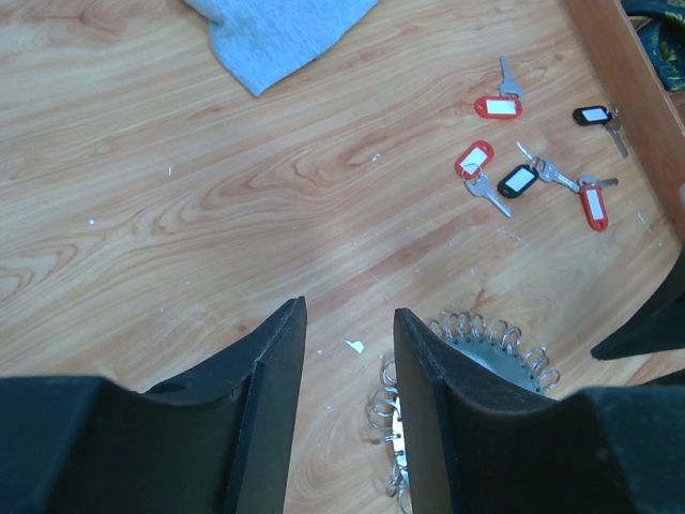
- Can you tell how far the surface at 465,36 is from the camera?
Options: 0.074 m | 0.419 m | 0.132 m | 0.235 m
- 0.419 m
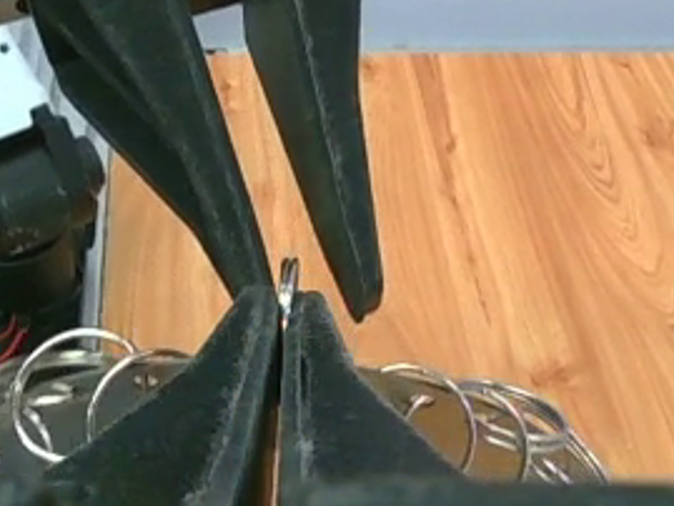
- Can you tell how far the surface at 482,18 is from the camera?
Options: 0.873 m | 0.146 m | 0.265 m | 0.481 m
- 0.873 m
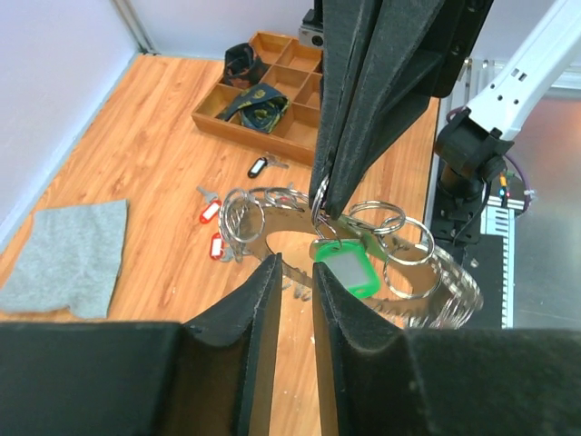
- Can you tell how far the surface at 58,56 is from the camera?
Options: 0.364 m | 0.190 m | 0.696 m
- 0.696 m
